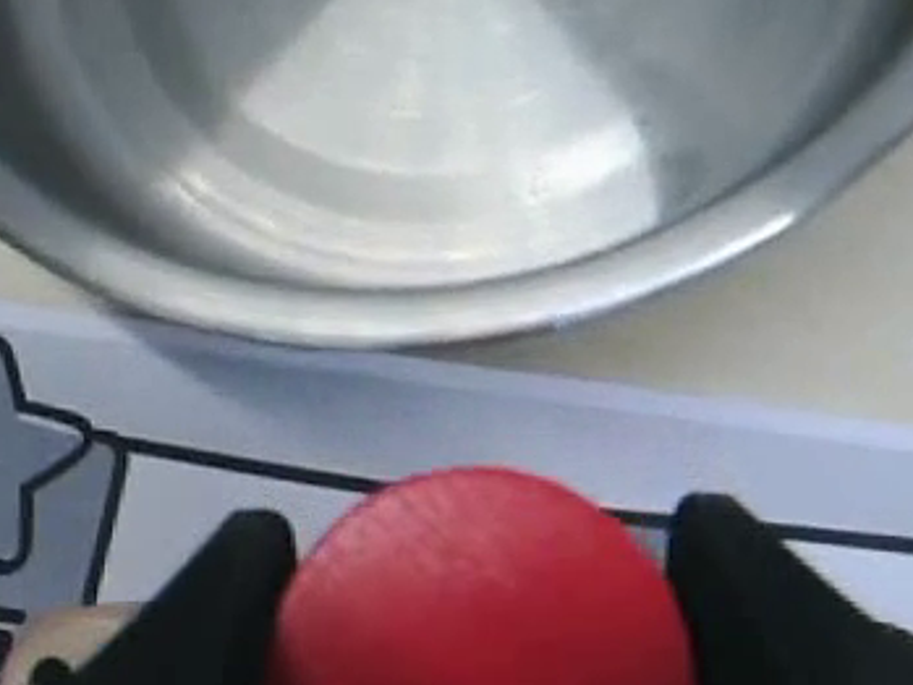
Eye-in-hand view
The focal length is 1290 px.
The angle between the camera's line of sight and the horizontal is 75 degrees.
